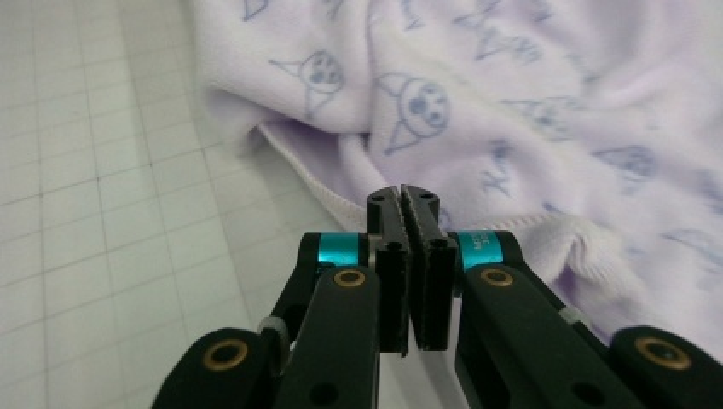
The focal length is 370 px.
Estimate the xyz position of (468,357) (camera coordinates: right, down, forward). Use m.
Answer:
(0.022, 0.031, 0.075)

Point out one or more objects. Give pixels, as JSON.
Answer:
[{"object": "cloth", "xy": [512, 103]}]

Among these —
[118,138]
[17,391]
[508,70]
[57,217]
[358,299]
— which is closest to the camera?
[358,299]

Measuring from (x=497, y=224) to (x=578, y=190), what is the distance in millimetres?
57

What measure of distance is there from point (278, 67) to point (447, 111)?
7.9cm

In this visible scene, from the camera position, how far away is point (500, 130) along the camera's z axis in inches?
6.51

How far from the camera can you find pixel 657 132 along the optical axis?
209mm

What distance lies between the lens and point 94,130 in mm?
183

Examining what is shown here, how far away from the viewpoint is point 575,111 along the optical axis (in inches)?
8.33

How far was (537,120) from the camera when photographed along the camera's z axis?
0.21 metres

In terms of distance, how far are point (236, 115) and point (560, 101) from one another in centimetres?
18.0

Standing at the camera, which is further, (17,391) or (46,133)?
(46,133)

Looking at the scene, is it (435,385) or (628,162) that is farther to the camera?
(628,162)

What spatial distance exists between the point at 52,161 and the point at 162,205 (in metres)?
0.06

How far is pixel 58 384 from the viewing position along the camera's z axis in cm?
12.9

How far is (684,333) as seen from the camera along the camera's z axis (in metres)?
0.15

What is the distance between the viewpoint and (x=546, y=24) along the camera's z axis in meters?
0.25

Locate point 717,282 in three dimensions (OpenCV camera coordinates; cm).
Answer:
(16.1, 3.5, 16.7)
